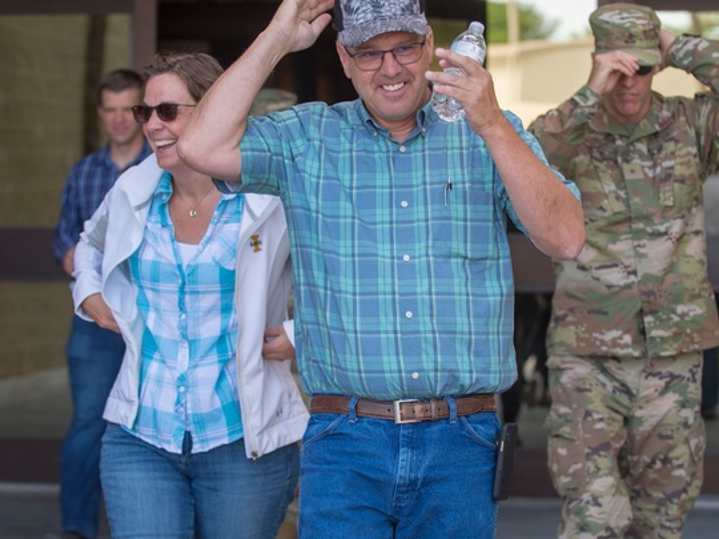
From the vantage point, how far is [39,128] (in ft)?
30.7

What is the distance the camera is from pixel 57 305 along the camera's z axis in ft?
31.3

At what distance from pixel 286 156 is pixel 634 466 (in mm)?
1774

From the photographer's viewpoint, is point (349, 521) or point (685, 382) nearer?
point (349, 521)

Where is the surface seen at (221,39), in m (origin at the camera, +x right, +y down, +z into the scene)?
(-0.77, -1.28, 9.48)

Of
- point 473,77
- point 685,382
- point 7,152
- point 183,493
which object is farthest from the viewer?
point 7,152

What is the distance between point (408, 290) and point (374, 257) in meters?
0.11

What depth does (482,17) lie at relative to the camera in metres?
8.54

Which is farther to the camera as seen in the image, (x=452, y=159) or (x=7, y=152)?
(x=7, y=152)

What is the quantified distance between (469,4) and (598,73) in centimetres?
360

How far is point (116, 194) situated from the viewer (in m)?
4.52

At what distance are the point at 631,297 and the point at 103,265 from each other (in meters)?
1.60

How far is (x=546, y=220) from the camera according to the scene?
3728 mm

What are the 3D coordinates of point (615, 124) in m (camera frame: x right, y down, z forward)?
(0.78, -0.44, 5.19)

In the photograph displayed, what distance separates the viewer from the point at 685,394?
513cm

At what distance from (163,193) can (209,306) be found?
1.11ft

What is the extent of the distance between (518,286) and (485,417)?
454 cm

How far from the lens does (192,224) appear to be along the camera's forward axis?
4411mm

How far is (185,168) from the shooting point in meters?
4.38

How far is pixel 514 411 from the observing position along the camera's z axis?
29.5 ft

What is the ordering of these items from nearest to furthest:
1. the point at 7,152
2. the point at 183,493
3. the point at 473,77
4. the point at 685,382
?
the point at 473,77 < the point at 183,493 < the point at 685,382 < the point at 7,152

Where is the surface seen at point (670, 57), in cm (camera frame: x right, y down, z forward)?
(97, -66, 530)
